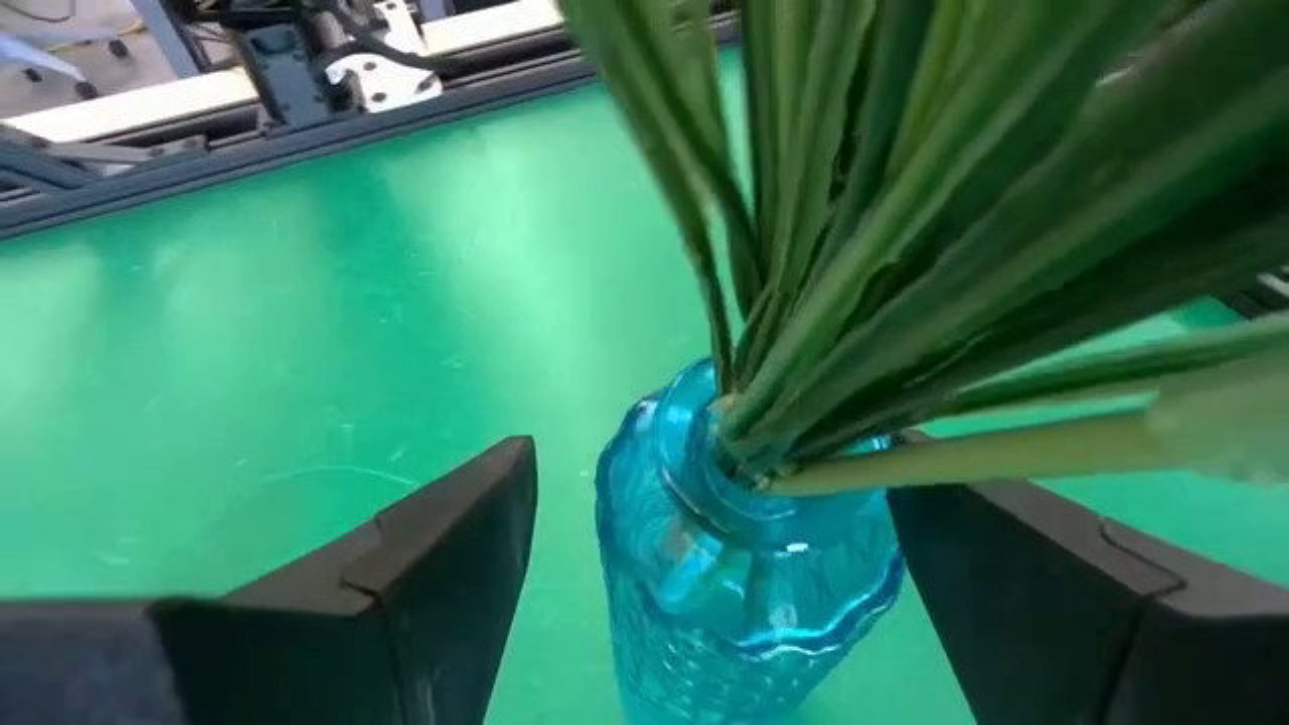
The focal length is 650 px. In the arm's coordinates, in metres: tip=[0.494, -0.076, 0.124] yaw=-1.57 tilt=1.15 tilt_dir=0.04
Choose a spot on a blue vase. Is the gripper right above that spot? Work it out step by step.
Blue vase: at (754, 576)
Spot straight below the gripper: (702, 470)
Offset right in the picture ~ 0.008 m
Offset up in the picture ~ -0.012 m
Picture right, in the arm's axes = (cos(yaw), sin(yaw)) = (cos(-1.57), sin(-1.57)) = (0.001, -1.000)
Picture up, in the arm's axes = (-sin(yaw), cos(yaw)) = (1.000, 0.001)
Move = offset right * picture right + offset up * picture up = 0.008 * (0.001, -1.000) + (-0.012) * (1.000, 0.001) = (-0.012, -0.008) m
Target = tip + move = (0.494, -0.076) + (-0.012, -0.008) = (0.482, -0.084) m
Length of the move = sqrt((-0.012)**2 + (-0.008)**2) = 0.014 m
Lined up (within 0.02 m)? 0.014 < 0.02, so yes
